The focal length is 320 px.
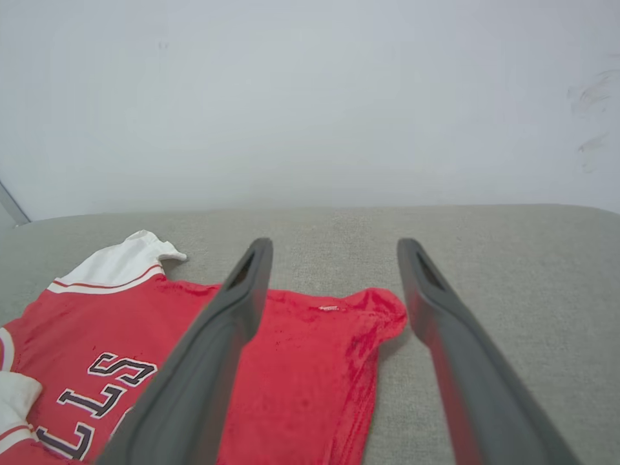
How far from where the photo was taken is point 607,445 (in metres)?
0.19

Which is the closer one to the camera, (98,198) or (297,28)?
(297,28)

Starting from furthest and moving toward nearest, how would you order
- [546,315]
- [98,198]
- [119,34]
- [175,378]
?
[98,198] → [119,34] → [546,315] → [175,378]

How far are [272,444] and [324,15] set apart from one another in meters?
0.57

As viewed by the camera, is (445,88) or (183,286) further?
(445,88)

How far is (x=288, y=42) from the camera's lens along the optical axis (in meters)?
0.53

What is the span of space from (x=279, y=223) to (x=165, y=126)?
0.39 meters

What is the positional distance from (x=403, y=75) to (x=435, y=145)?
0.14 meters

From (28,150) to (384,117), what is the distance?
2.874 ft

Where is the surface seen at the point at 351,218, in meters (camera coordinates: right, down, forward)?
(0.061, -0.021, 0.457)

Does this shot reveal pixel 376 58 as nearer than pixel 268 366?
No

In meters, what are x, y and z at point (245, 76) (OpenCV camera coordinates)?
(-0.117, -0.286, 0.576)

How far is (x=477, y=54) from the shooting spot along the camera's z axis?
1.562 ft

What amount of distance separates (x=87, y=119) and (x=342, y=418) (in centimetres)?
80.2

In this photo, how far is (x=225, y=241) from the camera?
17.55 inches

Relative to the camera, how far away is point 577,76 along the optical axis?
1.500 ft

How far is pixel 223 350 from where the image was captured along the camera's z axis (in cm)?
7.1

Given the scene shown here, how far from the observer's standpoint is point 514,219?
15.71 inches

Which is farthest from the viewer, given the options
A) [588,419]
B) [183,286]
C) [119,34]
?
[119,34]

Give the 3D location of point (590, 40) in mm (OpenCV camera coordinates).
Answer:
(425, -292, 427)

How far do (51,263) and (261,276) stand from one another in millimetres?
534

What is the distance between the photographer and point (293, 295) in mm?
323

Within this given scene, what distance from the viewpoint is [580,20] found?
1.369ft
